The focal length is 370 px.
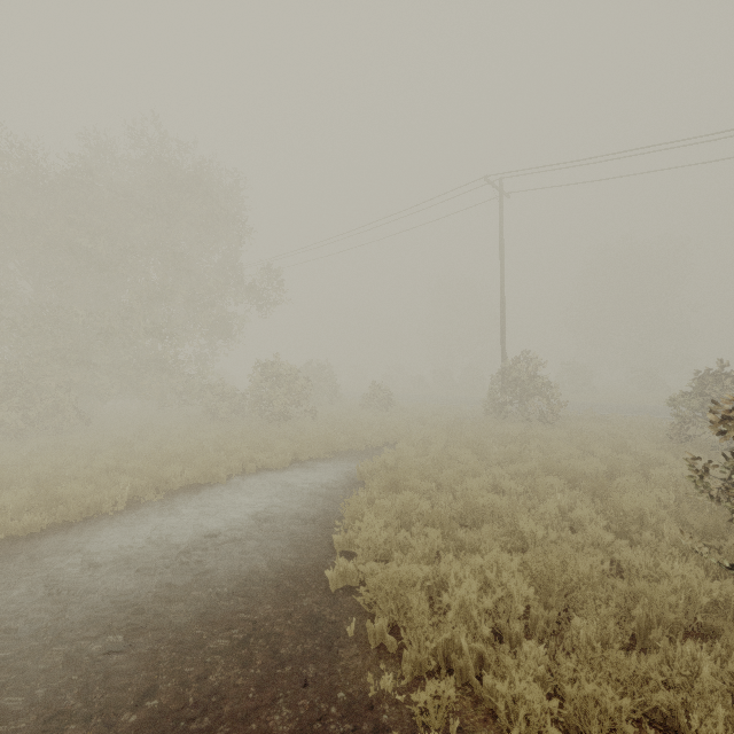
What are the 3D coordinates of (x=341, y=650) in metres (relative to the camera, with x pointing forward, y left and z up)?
(4.04, 0.28, -3.12)

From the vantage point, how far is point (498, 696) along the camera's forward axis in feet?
10.1

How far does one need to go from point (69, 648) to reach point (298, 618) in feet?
8.33

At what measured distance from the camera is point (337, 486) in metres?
9.64

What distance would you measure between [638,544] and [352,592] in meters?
4.90

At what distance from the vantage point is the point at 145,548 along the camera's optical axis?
6.46 meters

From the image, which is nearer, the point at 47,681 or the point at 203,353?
the point at 47,681

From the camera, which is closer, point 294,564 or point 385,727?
point 385,727

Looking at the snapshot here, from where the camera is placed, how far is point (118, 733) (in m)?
3.15

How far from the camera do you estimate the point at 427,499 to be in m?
8.17

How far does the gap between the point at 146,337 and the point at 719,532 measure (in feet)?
68.9

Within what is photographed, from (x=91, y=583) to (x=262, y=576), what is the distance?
2498mm

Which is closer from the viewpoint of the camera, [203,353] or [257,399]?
[257,399]

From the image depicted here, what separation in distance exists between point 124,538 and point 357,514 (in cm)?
437

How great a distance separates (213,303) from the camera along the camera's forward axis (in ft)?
63.5

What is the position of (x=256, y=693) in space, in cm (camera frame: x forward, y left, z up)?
(352, 106, -313)

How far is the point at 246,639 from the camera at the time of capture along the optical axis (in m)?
4.23

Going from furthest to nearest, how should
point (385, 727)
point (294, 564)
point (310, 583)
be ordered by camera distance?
point (294, 564)
point (310, 583)
point (385, 727)

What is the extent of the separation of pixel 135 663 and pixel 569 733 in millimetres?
4246

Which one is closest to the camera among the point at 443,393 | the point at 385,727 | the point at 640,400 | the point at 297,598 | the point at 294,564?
the point at 385,727

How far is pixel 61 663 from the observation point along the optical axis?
392 centimetres

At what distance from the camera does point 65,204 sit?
15922mm

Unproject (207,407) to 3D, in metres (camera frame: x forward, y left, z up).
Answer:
(18.45, 8.04, -2.05)
